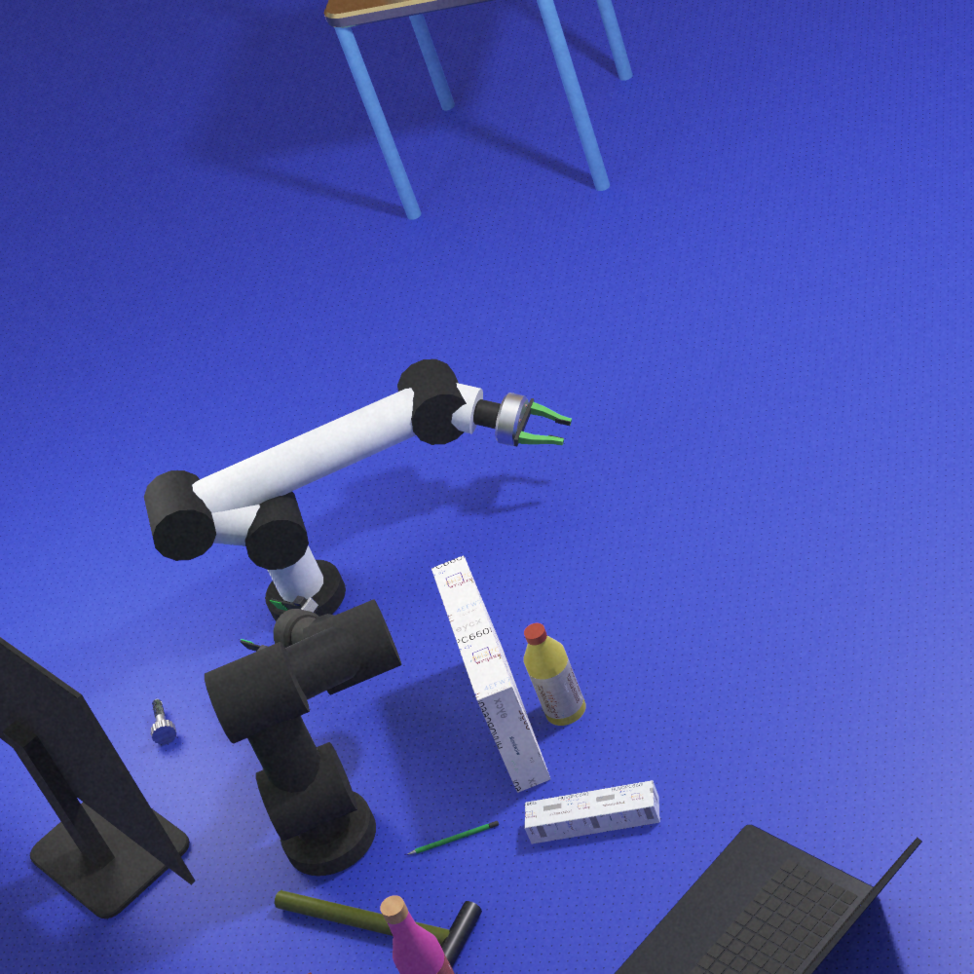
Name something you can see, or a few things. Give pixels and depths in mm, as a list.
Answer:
- bottle [412,942]: 2620 mm

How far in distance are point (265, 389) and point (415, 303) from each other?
319 mm

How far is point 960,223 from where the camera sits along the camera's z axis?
3646 mm

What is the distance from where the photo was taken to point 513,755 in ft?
9.65

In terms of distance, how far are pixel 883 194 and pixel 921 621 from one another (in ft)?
3.43

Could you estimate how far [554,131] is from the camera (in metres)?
4.25

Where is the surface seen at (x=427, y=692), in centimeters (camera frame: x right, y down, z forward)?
(-8.9, 30.4, 318.7)

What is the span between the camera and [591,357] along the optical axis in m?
3.67

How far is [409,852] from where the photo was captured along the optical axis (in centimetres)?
295.7

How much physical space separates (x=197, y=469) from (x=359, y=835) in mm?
1002

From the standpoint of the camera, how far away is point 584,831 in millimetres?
2889

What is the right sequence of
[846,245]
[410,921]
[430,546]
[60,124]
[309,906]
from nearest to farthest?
1. [410,921]
2. [309,906]
3. [430,546]
4. [846,245]
5. [60,124]

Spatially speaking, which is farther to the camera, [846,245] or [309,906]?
[846,245]

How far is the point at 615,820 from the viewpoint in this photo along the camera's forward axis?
2.87 meters

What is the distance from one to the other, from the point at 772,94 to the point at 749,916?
6.310ft

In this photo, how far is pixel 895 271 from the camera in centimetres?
360.2

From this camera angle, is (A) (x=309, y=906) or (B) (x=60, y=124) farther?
(B) (x=60, y=124)

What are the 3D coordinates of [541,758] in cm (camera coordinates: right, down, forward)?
(7.4, 37.3, 295.7)
